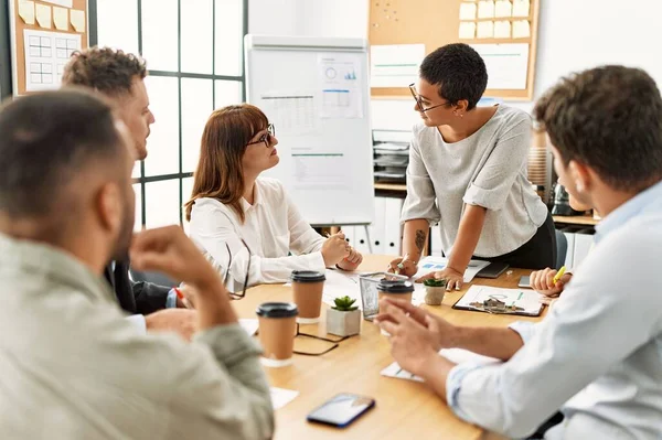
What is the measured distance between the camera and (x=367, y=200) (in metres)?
3.94

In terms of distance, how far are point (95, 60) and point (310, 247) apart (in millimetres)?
1130

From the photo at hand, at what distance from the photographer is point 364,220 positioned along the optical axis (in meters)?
3.93

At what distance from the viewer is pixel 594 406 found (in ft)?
4.28

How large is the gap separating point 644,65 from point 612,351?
3.49 meters

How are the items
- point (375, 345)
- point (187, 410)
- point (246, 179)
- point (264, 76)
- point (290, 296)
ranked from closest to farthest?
point (187, 410), point (375, 345), point (290, 296), point (246, 179), point (264, 76)

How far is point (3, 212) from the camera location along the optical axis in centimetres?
82

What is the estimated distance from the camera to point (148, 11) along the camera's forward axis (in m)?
3.96

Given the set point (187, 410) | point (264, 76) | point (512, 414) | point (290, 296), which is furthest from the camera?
point (264, 76)

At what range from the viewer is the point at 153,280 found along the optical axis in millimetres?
2479

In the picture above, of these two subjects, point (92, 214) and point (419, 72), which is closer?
point (92, 214)

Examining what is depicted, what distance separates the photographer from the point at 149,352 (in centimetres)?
80

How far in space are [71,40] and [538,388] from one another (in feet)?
8.91

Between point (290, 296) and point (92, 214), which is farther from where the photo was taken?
point (290, 296)

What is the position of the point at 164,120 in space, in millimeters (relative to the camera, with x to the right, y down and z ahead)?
(-946, -566, 4113)

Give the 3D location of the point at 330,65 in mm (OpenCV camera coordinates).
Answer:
(-3, -827, 3865)

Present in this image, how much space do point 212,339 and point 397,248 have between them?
3712mm

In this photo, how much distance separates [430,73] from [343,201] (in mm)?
1440

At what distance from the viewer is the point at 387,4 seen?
490 centimetres

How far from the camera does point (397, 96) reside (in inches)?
195

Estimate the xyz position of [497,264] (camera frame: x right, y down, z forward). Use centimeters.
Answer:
(60, 16, 261)

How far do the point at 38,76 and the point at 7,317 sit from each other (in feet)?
8.33
